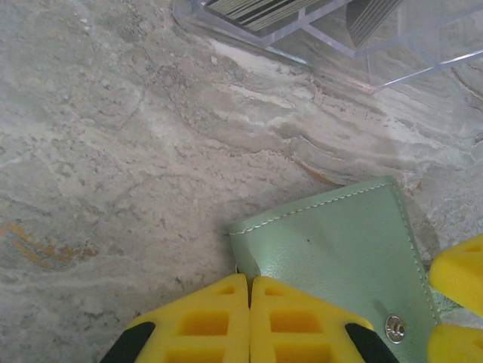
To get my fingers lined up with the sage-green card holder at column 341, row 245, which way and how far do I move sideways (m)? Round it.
right 0.03m

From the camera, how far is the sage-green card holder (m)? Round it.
0.10m

